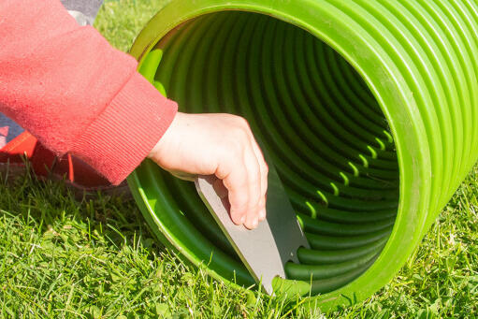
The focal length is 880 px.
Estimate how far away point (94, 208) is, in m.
0.802
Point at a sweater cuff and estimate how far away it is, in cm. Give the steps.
Location: (125, 130)
Edge pixels: (94, 167), (158, 92)
Size in pixels = √((158 - 94)² + (167 - 92)²) = 99 px
Physical size ≈ 6.8 cm
Distance = focal length · physical size / size in pixels = 880 · 6.8 / 99 = 60.4 cm
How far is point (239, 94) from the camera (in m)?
0.794
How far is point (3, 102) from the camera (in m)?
0.589
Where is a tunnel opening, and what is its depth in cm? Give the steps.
Location: (295, 135)
Edge pixels: (202, 17), (379, 253)
Size in pixels = √((379 - 202)² + (253 - 17)²) = 295 px
Physical size ≈ 27.1 cm
Distance = focal length · physical size / size in pixels = 880 · 27.1 / 295 = 80.8 cm
